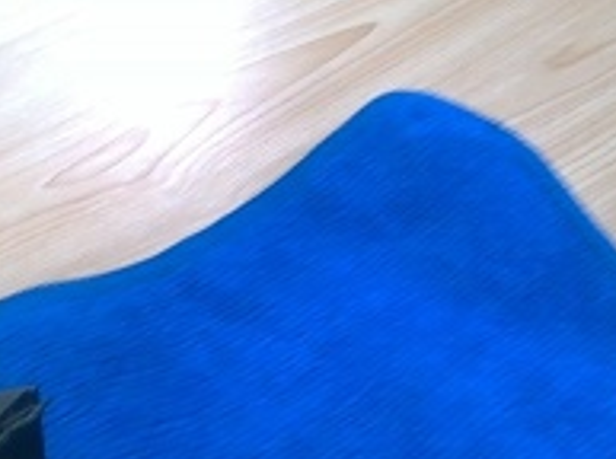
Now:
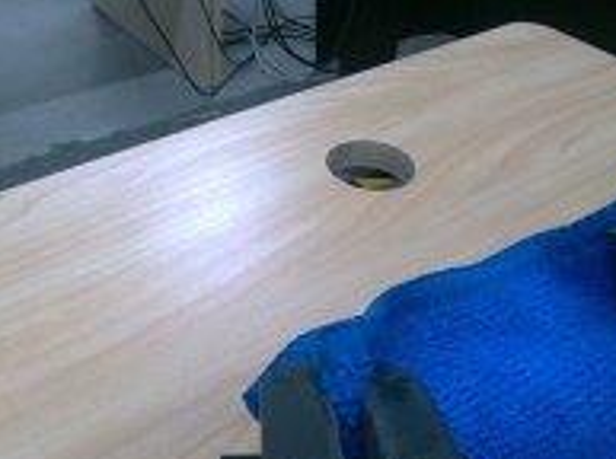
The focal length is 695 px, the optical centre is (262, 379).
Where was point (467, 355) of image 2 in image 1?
moved
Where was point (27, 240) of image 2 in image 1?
out of view
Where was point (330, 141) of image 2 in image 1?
out of view
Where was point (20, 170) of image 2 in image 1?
out of view
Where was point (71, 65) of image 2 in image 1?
out of view
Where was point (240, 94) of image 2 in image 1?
out of view
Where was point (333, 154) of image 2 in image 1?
out of view
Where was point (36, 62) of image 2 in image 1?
out of view
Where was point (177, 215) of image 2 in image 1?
out of view
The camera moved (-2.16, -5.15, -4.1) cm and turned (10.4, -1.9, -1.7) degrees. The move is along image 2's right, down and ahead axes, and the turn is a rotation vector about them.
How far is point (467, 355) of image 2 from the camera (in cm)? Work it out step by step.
Same point in image 1: it moved, so can't triangulate
Depth by eye ≈ 11.4 cm
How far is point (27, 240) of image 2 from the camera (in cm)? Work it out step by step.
Same point in image 1: out of view, so can't triangulate
Depth by eye ≈ 32.3 cm
